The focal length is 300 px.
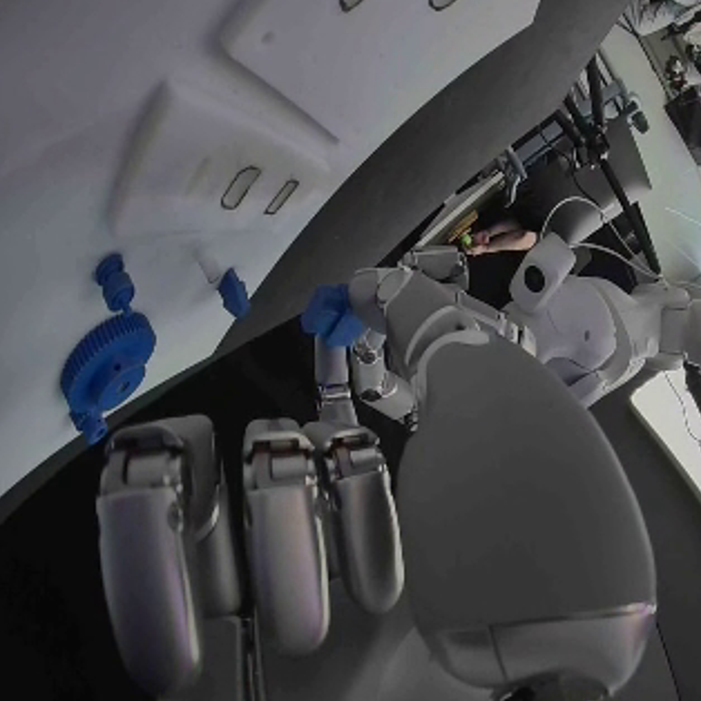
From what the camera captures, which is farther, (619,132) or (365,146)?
(619,132)

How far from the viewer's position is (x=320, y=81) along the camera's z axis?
0.370 feet

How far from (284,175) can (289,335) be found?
85.2 cm

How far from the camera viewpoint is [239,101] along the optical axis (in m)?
0.099

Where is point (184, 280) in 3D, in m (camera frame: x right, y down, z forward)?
(-0.104, -0.036, 0.173)

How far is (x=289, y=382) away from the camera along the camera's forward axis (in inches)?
35.63

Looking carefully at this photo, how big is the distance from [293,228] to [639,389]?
2.823 metres

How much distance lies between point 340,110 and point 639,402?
8.970 ft

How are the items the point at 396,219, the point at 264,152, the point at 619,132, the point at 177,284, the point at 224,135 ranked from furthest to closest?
the point at 619,132 → the point at 396,219 → the point at 177,284 → the point at 264,152 → the point at 224,135

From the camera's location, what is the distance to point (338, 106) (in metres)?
0.137

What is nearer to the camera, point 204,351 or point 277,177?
point 277,177

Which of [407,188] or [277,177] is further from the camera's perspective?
[407,188]

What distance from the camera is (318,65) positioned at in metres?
0.104

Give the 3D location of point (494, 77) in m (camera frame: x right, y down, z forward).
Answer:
(0.126, -0.217, 0.225)

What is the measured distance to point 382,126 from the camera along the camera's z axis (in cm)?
19.0

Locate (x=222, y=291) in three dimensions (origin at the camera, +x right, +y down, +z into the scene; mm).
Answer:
(-95, -36, 214)

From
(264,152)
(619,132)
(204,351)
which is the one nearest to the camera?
(264,152)

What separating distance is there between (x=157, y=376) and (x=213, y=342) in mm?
66

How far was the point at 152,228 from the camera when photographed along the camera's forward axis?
11.0 centimetres

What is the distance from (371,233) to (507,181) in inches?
53.03

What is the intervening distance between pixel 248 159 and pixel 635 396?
2841mm

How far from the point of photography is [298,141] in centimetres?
14.3

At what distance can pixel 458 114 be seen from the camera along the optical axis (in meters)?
0.265
